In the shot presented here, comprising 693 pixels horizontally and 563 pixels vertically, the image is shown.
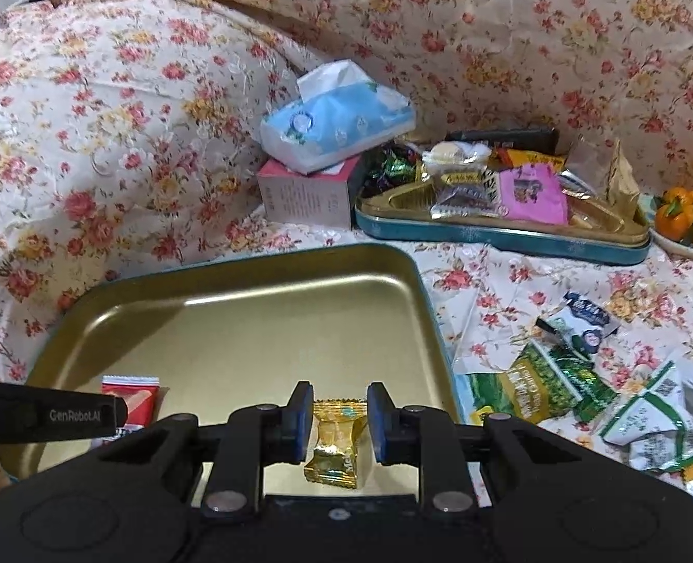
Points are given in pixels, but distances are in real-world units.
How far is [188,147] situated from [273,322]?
7.42 inches

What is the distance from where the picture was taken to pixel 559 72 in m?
0.33

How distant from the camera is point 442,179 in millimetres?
332

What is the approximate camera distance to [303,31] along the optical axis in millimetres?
404

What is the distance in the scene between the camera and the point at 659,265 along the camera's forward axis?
28.0cm

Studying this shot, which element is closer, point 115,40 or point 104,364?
point 104,364

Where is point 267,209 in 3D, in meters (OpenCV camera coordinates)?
(-0.084, -0.077, 0.404)

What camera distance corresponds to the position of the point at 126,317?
0.31m

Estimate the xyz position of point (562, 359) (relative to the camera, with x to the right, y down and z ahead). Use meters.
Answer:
(0.137, 0.048, 0.214)

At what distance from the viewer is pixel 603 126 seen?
36.0cm

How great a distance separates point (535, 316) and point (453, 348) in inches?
2.86

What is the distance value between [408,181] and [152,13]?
14.71 inches

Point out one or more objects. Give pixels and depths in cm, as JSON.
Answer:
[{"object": "floral cover", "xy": [73, 137], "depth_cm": 25.3}, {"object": "filled teal tin", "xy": [502, 232], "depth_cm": 31.3}]

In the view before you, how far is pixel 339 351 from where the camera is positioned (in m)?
0.26

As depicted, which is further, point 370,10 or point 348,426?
point 370,10

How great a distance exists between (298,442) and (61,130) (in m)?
0.33

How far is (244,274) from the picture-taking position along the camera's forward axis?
1.018ft

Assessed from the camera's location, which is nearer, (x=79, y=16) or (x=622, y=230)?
(x=622, y=230)
